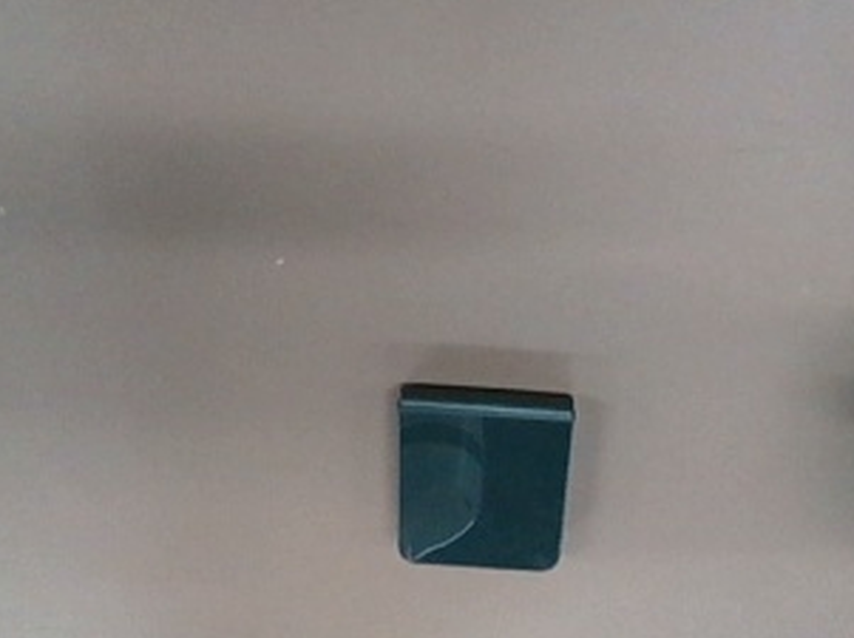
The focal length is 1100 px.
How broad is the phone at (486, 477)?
0.071 meters.
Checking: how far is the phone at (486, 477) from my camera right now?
0.455 meters.
